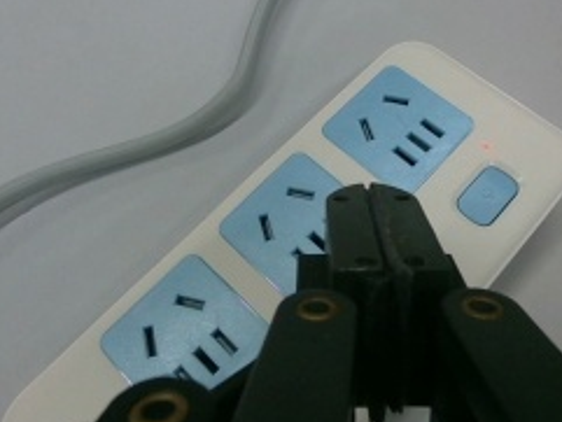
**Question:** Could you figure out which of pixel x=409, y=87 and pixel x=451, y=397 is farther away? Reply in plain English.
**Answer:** Looks like pixel x=409, y=87.

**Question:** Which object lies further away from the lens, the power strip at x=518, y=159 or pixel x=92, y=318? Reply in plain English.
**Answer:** Pixel x=92, y=318, it's more distant.

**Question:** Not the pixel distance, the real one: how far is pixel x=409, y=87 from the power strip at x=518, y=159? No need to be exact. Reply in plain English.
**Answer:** 0.04m or so.

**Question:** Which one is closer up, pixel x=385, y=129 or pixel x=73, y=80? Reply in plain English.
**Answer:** Pixel x=385, y=129 is the nearer one.

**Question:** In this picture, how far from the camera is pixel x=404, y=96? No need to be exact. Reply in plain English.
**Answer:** I'd say 0.15m.

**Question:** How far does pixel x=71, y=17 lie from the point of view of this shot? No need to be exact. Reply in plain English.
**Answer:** About 0.22m from the camera.

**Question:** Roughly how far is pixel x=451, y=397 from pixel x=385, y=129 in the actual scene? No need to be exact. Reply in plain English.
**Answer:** It's about 0.10m.

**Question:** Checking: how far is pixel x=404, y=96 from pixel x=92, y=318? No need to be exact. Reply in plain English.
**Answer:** About 0.12m.

